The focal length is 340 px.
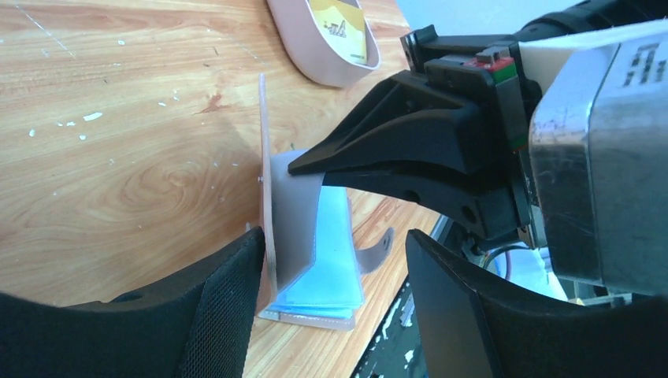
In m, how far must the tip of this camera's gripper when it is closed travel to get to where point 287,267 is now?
0.04

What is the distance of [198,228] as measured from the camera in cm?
18.7

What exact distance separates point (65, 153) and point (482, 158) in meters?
0.18

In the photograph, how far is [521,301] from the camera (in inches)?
2.80

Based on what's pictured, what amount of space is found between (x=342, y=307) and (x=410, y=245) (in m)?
0.09

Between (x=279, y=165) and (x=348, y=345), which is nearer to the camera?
(x=279, y=165)

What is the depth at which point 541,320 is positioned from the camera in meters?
0.05

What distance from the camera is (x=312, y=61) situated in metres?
0.30

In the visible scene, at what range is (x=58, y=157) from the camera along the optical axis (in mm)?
151

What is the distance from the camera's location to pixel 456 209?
13.4 centimetres

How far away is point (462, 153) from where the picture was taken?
112 millimetres

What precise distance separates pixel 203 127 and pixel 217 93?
0.108 feet

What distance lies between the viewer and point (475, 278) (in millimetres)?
90

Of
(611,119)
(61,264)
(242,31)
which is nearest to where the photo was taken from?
(611,119)

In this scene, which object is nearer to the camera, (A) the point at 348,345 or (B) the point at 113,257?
(B) the point at 113,257

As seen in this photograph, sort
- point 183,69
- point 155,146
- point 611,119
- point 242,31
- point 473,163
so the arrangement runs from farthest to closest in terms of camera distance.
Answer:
1. point 242,31
2. point 183,69
3. point 155,146
4. point 473,163
5. point 611,119

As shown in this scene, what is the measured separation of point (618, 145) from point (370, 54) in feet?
1.06

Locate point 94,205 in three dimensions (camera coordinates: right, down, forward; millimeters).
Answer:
(-113, 6, 154)

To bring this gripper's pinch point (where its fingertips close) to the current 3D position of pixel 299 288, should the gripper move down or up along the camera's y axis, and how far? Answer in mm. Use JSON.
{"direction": "down", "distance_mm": 39}

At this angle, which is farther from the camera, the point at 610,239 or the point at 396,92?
the point at 396,92

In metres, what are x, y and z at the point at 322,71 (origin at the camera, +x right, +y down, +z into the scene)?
(-0.016, -0.109, 0.305)

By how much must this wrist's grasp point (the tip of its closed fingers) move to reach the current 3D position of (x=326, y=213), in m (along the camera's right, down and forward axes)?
(-0.009, -0.004, 0.094)

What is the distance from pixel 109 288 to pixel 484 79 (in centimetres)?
16.9

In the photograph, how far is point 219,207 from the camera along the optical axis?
202 millimetres

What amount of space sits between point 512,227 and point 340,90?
268 millimetres

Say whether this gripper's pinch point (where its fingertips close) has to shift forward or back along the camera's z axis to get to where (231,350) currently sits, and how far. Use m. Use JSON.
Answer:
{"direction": "back", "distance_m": 0.048}

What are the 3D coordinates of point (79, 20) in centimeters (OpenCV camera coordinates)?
(-13.9, -9.2, 18.0)
